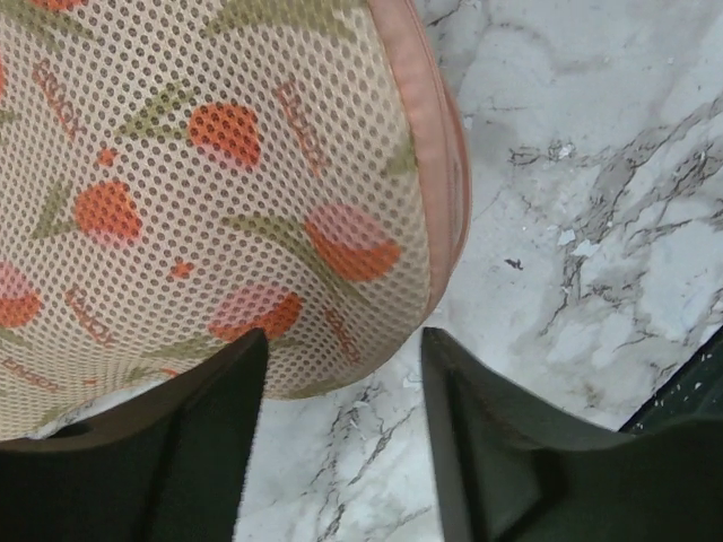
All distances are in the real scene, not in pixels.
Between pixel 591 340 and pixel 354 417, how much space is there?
11.5 centimetres

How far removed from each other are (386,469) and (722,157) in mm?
207

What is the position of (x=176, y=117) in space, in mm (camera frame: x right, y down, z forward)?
(-49, -41, 130)

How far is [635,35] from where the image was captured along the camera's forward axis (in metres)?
0.209

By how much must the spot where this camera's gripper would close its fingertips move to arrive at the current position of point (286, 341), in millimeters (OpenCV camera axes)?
(-18, 2, 3)

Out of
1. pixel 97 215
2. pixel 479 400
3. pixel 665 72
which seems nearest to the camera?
pixel 479 400

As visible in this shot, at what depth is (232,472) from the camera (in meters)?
0.111

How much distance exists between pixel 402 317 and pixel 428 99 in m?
0.061

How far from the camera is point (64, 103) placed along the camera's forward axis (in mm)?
137

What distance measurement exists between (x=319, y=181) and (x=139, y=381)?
0.348ft

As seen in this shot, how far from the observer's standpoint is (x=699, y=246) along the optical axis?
0.718 feet

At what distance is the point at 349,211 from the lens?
131mm

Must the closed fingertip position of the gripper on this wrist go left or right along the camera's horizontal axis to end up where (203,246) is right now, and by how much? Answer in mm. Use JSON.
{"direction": "left", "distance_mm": 39}

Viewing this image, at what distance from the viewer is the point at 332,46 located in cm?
12.0

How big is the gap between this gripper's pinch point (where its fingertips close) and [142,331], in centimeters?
6.3

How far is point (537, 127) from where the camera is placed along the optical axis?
0.212m

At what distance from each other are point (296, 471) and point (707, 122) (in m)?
0.243

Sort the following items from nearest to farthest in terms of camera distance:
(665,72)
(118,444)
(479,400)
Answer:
(118,444) → (479,400) → (665,72)

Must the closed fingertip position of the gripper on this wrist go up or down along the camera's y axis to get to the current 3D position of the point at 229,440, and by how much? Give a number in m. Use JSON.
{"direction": "down", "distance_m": 0.018}

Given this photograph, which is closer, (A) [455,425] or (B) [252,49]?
(A) [455,425]

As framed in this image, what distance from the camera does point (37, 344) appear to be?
0.163 meters

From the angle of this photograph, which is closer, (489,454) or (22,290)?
(489,454)

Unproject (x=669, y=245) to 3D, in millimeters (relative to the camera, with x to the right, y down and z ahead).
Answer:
(139, -11, 218)

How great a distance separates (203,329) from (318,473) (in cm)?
11.2

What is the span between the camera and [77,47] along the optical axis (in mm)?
131

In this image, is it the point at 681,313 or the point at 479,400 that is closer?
the point at 479,400

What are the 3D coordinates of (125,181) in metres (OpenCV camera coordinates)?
(-0.066, -0.025, 0.137)
